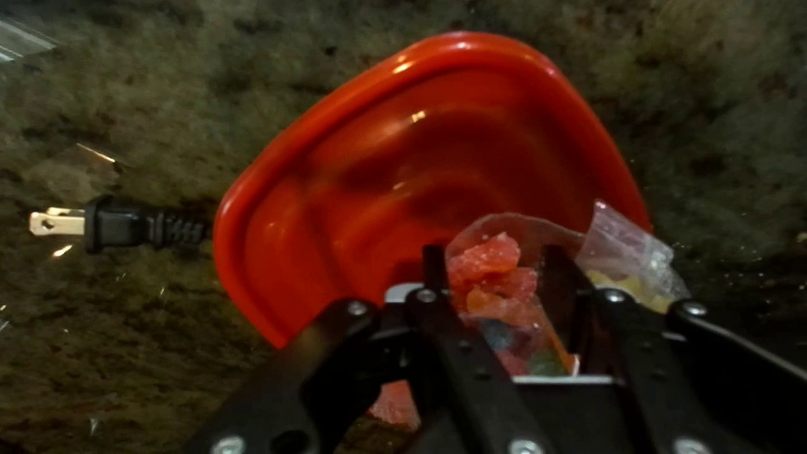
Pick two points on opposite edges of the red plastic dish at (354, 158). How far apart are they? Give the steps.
Actual size ≈ 14.2 cm
Opposite edges: (214, 236), (596, 117)
Size in pixels = √((596 - 214)² + (236 - 117)²) = 400 px
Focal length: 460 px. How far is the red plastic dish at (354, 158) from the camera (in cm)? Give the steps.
Distance from the camera = focal length · actual size / size in pixels = 460 · 14.2 / 400 = 16.3 cm
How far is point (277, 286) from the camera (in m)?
0.190
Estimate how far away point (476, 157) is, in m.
0.166
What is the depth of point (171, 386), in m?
0.235
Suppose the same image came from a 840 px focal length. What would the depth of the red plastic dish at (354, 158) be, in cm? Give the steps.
Distance from the camera = focal length · actual size / size in pixels = 840 · 14.2 / 400 = 29.8 cm
